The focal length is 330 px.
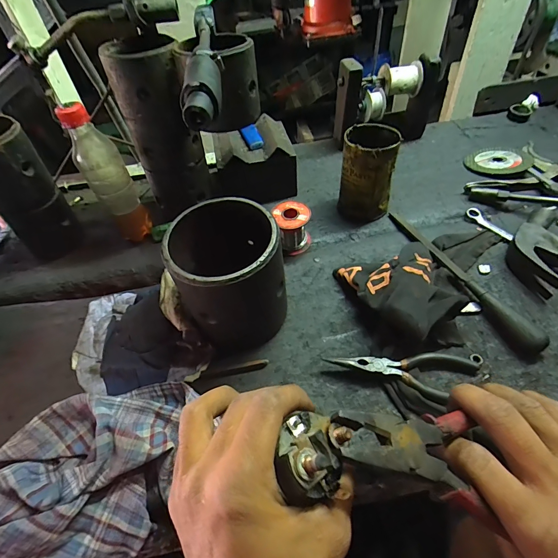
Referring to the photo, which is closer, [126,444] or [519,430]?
[519,430]

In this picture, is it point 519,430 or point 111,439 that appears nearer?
point 519,430

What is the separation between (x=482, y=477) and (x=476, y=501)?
13 mm

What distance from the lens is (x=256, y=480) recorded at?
0.169 meters

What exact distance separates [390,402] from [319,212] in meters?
0.304

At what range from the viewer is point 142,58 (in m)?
0.359

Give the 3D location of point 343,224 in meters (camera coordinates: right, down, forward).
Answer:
(0.096, -0.082, 0.502)

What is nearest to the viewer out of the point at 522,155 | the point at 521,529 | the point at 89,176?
the point at 521,529

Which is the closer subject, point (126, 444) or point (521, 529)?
point (521, 529)

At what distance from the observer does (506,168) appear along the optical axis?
55.3 centimetres

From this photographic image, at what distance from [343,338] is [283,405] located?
7.92 inches

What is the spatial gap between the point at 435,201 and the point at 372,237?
13.4cm

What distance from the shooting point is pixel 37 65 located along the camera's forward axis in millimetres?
428

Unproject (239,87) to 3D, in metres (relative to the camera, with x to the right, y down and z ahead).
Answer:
(-0.043, -0.211, 0.368)

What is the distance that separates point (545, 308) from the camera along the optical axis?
38.4 cm

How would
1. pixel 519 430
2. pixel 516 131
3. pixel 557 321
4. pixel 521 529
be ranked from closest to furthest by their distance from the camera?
pixel 521 529
pixel 519 430
pixel 557 321
pixel 516 131

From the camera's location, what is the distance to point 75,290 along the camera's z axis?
1.557 feet

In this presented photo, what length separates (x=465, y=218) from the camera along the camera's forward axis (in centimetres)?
49.9

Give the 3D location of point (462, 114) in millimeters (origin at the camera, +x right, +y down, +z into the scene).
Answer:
(453, -408, 829)

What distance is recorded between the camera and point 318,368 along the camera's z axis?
1.189 feet

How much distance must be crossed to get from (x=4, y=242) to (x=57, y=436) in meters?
0.374

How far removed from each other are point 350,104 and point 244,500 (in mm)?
604

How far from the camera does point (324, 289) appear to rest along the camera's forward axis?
428mm
